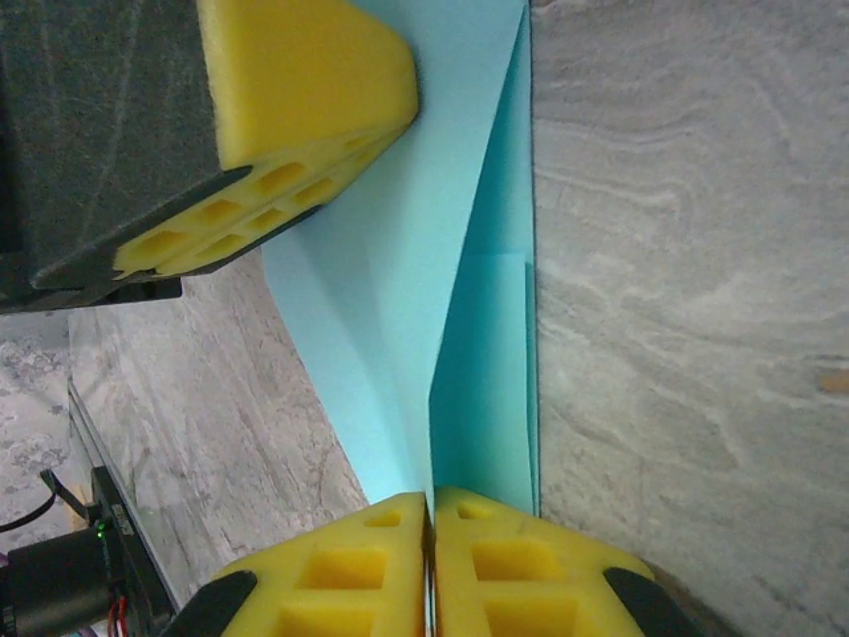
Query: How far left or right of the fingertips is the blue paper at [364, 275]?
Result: 1.4 centimetres left, approximately.
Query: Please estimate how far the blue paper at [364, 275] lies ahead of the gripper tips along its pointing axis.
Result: 3.7 centimetres from the fingertips.
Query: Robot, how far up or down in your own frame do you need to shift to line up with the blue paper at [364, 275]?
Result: Approximately 3.2 centimetres up.
